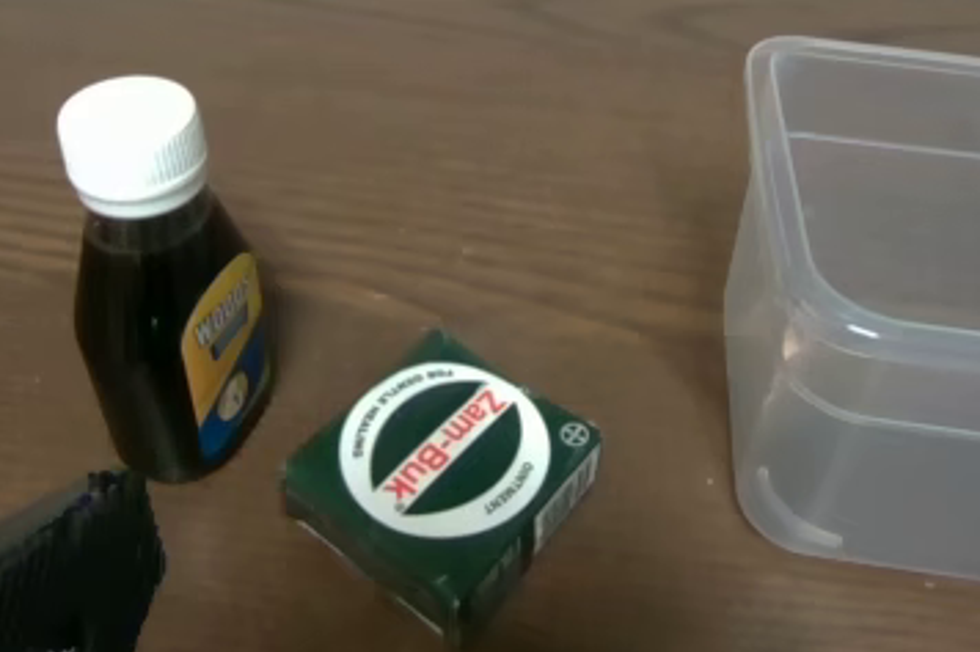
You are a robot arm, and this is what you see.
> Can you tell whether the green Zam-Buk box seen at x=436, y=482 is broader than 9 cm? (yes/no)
No.
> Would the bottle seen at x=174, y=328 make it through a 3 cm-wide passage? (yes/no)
No.
